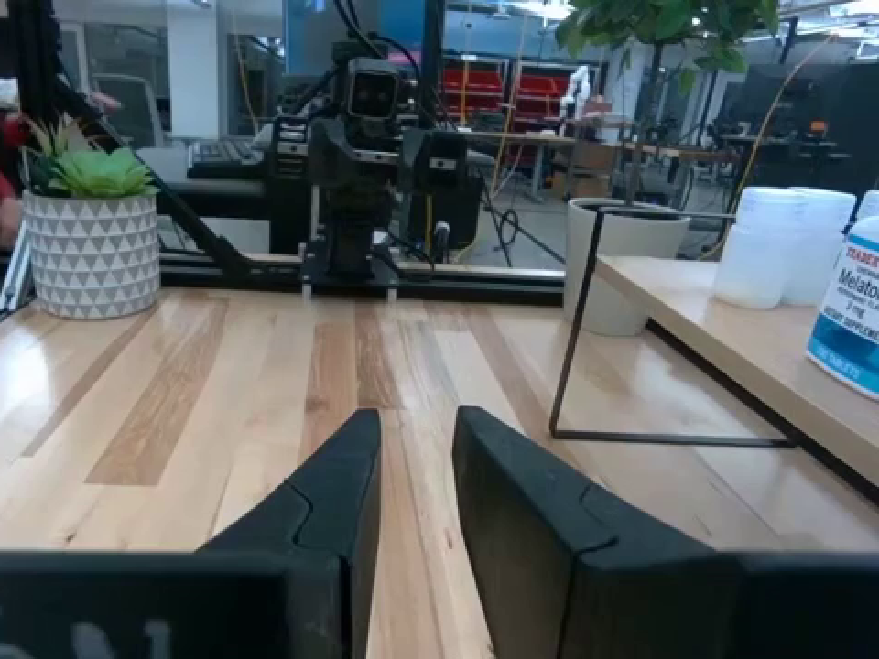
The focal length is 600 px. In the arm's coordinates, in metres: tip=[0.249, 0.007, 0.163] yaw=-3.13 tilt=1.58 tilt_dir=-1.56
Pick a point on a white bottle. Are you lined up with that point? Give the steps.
White bottle: at (874, 346)
Spot straight below the gripper: below the picture
Error right in the picture ≈ 0.193 m
Error up in the picture ≈ 0.123 m
Picture right, in the arm's axes = (cos(yaw), sin(yaw)) = (cos(-3.13), sin(-3.13)) = (-1.000, -0.012)
Picture up, in the arm's axes = (-sin(yaw), cos(yaw)) = (0.012, -1.000)
Move = error right × picture right + error up × picture up = 0.193 × (-1.000, -0.012) + 0.123 × (0.012, -1.000) = (-0.192, -0.125) m
Target = tip + move = (0.249, 0.007) + (-0.192, -0.125) = (0.057, -0.118) m
Length of the move = √((-0.192)² + (-0.125)²) = 0.229 m
Lined up (within 0.02 m)? 0.229 ≥ 0.02, so no
